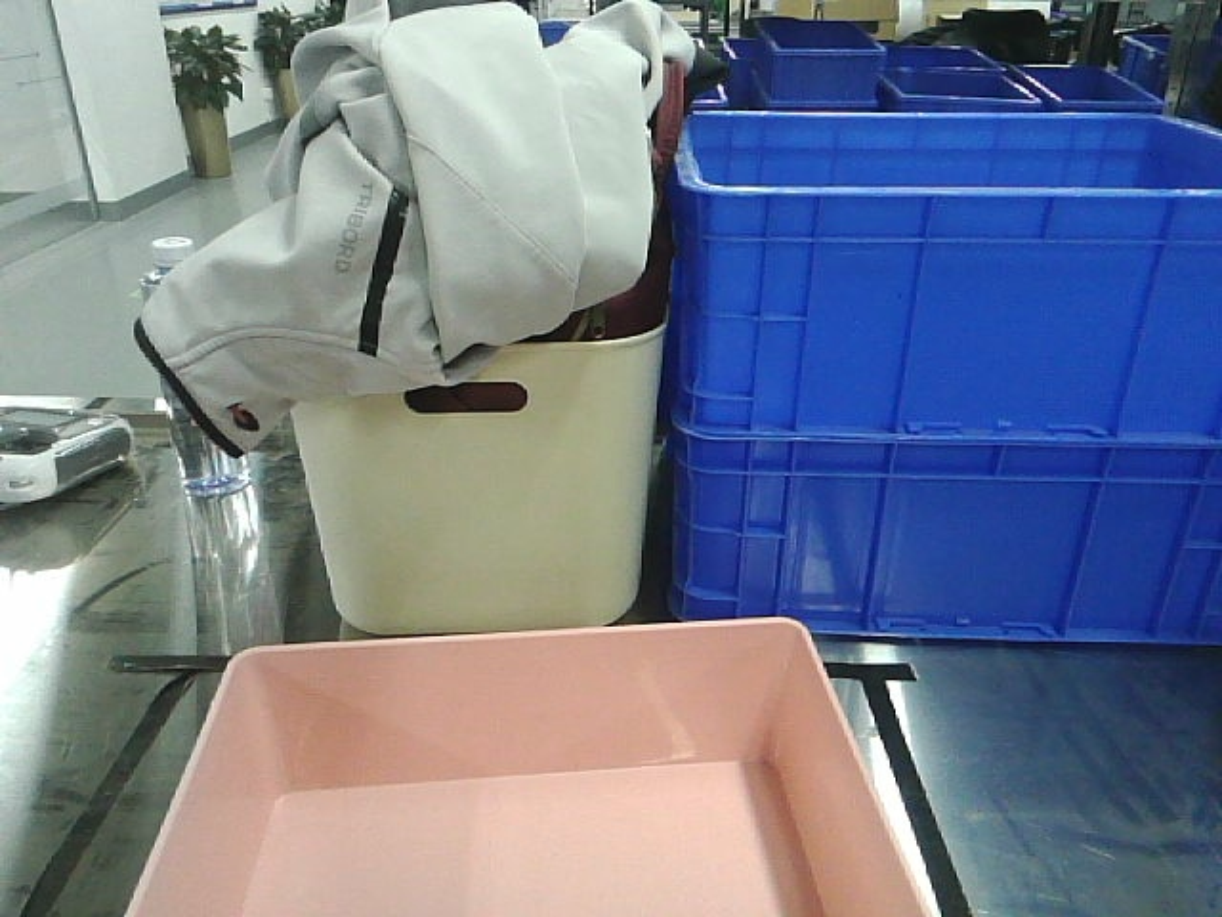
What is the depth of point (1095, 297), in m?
0.575
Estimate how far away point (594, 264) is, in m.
0.507
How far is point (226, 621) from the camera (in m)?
0.715
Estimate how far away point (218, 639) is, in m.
0.698
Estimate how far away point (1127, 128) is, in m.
0.804
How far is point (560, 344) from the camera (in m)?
0.581
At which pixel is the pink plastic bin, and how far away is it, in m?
(716, 761), 0.574 m
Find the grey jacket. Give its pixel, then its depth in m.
(445, 186), 0.459 m
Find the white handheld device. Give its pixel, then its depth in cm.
(46, 451), 82.9 cm
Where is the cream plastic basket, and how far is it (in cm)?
(512, 491), 62.7 cm
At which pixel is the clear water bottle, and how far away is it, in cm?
(212, 469), 86.5 cm
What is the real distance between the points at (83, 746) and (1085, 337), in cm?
68.4
